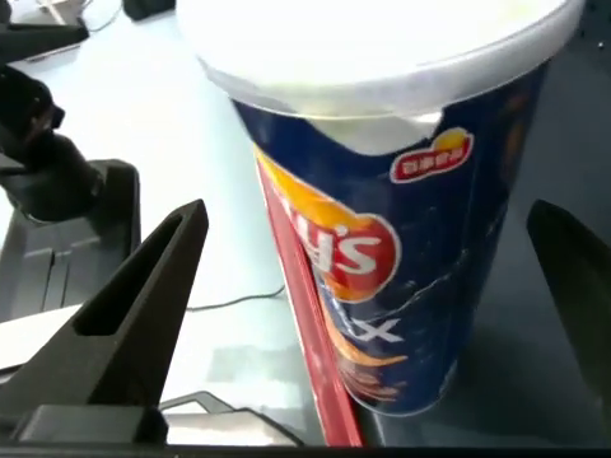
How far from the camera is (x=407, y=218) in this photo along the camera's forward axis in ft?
0.255

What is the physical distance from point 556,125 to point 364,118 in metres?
0.317

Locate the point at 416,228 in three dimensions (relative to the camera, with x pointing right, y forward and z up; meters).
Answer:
(0.022, 0.081, 0.000)

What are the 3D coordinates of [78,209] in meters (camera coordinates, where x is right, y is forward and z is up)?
(-0.263, 0.500, 0.023)

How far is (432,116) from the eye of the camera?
0.059 metres

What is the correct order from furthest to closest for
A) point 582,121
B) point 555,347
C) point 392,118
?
point 582,121, point 555,347, point 392,118

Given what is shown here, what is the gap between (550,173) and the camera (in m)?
0.284

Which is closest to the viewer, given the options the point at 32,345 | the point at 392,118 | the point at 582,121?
the point at 392,118

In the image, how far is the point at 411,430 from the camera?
0.703 ft

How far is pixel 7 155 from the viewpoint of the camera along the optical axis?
424 mm

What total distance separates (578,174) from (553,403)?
0.531 feet

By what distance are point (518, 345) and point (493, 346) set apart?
0.014m

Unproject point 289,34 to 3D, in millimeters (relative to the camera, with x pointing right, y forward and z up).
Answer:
(-3, 70, 33)

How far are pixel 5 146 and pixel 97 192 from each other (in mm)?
111

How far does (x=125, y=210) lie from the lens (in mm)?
519

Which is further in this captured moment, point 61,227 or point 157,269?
point 61,227

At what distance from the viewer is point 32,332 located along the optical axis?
1.387ft

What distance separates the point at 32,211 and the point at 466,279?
0.520 m

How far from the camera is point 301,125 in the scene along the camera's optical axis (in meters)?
0.065

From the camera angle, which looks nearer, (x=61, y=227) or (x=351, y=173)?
(x=351, y=173)

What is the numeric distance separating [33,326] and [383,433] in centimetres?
37.4

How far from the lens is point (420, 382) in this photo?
0.165 m

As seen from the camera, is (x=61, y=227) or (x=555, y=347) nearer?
(x=555, y=347)
